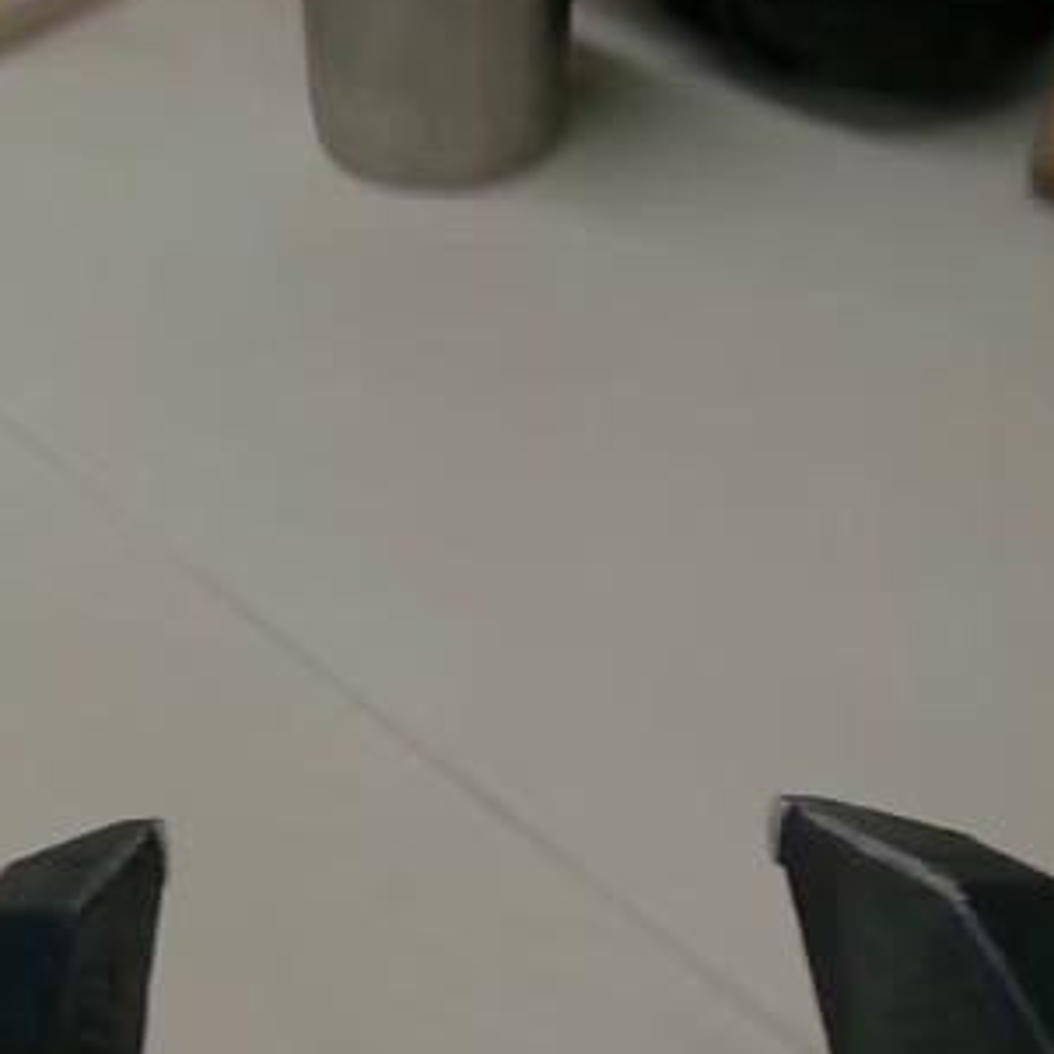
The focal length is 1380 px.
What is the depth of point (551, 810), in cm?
24.6
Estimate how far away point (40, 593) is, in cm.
28.0
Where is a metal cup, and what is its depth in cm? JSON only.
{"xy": [435, 5], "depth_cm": 32.4}
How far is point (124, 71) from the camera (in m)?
0.41
